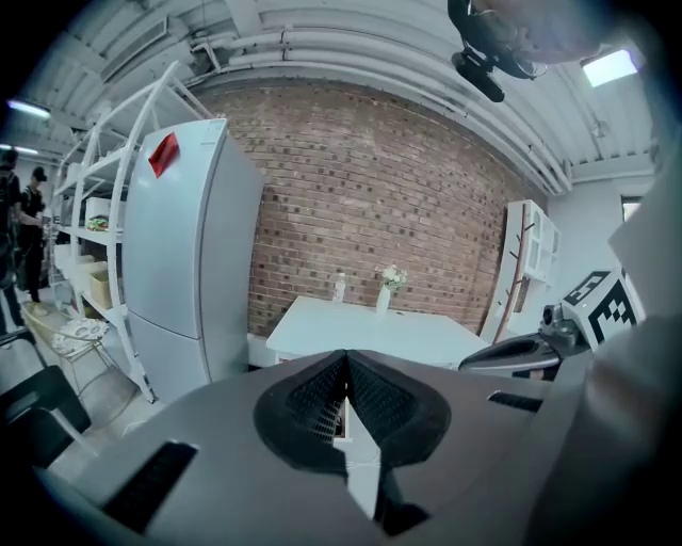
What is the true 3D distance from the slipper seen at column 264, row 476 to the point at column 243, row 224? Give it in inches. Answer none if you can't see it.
none
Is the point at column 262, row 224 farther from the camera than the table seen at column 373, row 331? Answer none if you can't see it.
Yes
